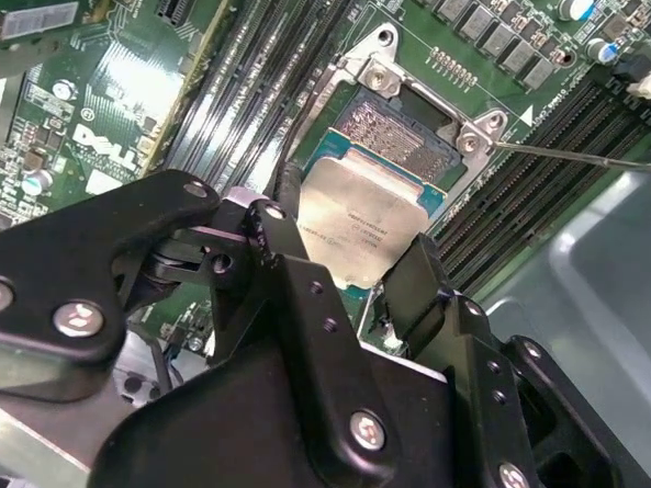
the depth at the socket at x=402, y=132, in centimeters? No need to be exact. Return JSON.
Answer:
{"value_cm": 17}
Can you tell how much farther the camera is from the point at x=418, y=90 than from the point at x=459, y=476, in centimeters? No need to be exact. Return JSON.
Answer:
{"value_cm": 9}
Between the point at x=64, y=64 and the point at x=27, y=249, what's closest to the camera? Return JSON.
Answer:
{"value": "point at x=27, y=249"}
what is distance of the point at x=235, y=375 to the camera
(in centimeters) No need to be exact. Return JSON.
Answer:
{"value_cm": 7}
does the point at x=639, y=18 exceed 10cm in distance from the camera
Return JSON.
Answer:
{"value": true}
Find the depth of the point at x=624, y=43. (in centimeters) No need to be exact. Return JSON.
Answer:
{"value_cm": 16}
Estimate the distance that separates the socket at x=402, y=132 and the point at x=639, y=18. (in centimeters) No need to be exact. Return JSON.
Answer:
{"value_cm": 9}
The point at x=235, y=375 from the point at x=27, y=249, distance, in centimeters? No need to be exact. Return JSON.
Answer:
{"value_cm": 4}
